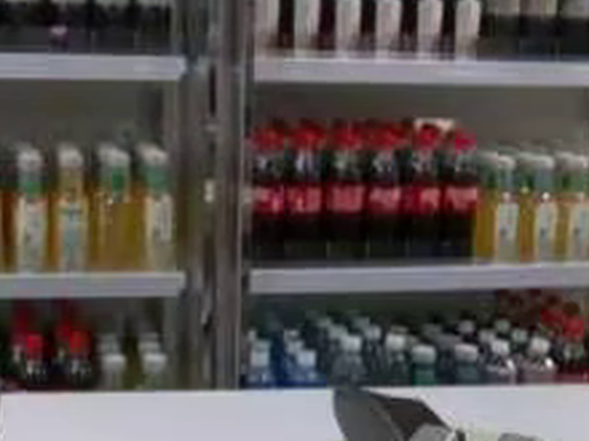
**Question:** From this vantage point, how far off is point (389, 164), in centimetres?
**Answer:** 161.1 centimetres

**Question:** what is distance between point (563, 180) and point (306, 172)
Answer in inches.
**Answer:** 18.8 inches

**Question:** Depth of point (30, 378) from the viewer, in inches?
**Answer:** 55.8 inches

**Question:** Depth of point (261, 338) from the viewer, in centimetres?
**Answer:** 170.7 centimetres

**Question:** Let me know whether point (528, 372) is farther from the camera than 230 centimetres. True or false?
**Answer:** False

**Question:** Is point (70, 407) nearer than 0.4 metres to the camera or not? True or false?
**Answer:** False

